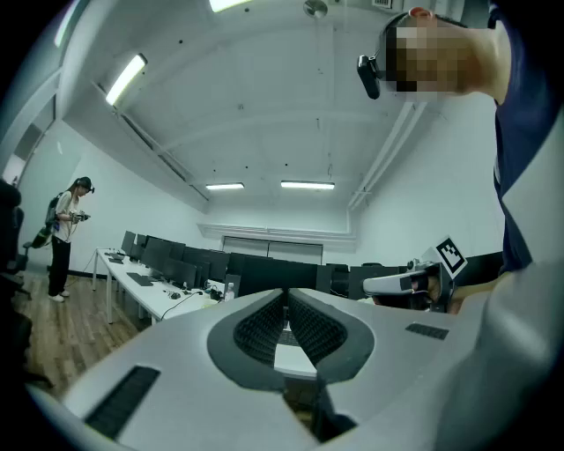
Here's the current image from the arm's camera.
the spot at (337, 171)/the spot at (200, 242) closer to camera	the spot at (337, 171)
the spot at (255, 170) camera depth	341 cm
sensor-to-spot at (244, 166) distance	332 cm
